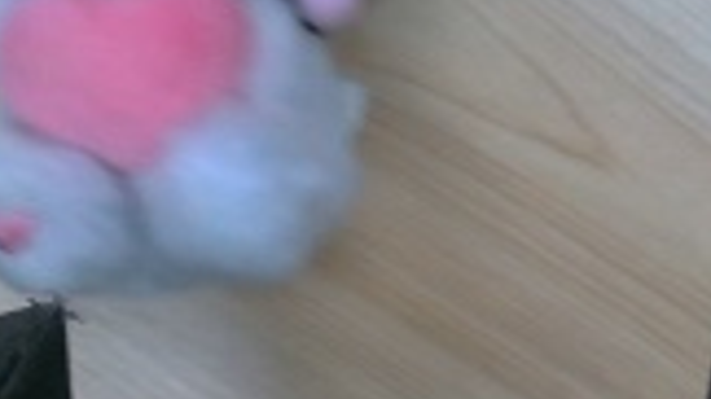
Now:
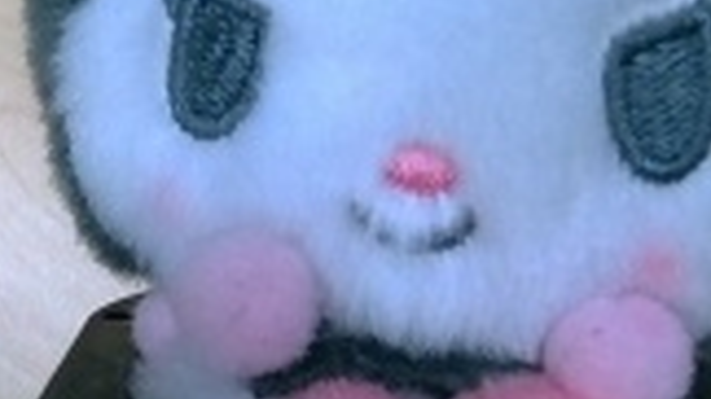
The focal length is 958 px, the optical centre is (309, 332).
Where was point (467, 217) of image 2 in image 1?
moved
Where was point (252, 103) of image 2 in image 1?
moved
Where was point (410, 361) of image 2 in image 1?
moved
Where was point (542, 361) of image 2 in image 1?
moved
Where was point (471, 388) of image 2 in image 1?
moved
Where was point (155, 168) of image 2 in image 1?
moved
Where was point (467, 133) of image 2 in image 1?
moved
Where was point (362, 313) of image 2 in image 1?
moved
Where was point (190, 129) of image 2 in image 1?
moved
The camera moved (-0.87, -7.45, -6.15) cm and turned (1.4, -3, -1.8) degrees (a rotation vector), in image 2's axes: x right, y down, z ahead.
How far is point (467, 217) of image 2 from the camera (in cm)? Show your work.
Same point in image 1: it moved, so can't triangulate
Depth ≈ 6.9 cm
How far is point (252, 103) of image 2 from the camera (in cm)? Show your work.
Same point in image 1: it moved, so can't triangulate
Depth ≈ 6.8 cm
